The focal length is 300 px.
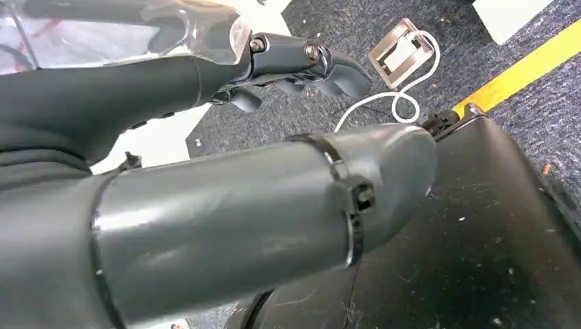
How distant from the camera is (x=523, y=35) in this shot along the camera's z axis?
20.33 inches

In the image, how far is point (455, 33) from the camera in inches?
23.39

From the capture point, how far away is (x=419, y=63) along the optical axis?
0.640 metres

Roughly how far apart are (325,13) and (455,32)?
39.3 cm

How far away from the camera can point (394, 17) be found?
693mm

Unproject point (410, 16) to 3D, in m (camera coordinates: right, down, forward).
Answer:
(0.257, -0.346, 0.665)

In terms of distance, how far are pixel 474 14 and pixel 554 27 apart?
0.443 ft

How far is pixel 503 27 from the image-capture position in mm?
537

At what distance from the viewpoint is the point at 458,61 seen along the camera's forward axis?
0.587 metres

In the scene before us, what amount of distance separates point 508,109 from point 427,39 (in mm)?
225

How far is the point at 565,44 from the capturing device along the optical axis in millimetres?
477

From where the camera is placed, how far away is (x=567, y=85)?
1.547 feet

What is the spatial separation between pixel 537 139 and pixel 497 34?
0.686ft

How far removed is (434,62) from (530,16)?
164 millimetres

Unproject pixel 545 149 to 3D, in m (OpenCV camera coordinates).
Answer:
(0.410, -0.032, 0.484)

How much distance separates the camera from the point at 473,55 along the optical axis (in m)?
0.569

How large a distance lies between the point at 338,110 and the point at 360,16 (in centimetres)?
26.9

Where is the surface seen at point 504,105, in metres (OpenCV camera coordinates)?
(0.374, -0.115, 0.527)
